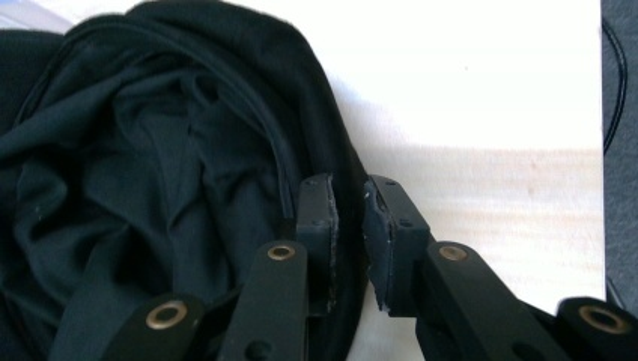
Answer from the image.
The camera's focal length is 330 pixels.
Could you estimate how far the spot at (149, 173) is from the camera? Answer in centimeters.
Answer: About 21.1 cm
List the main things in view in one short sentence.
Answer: A dark piece of fabric, a pale wooden surface, a two-fingered gripper and a black cable are in view.
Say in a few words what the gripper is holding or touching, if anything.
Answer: The edge of the black fabric
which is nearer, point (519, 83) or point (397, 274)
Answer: Point (397, 274)
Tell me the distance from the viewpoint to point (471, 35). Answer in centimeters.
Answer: About 16.8 cm
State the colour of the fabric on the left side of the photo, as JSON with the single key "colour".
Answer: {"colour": "black"}
